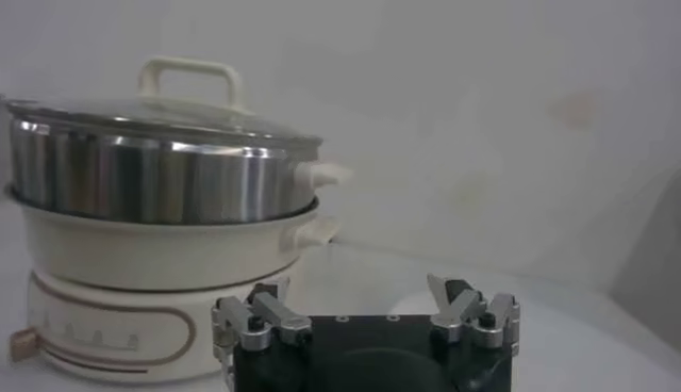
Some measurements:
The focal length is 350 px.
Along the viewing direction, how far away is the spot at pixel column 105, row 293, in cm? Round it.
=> 27 cm.
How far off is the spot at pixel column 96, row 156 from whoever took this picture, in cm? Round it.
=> 25 cm.
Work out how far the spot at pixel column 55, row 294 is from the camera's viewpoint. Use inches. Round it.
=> 11 in.
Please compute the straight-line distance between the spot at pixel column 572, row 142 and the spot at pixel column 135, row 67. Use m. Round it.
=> 0.88 m.
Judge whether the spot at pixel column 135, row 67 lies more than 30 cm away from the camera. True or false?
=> True.
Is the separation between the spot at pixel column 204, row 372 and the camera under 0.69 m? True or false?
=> True.
